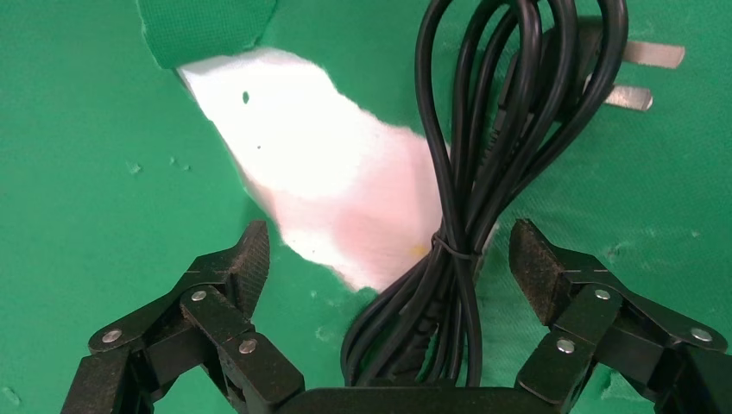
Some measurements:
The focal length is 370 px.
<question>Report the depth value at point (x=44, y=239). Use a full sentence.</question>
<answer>Point (x=44, y=239) lies at roughly 0.260 meters from the camera.</answer>
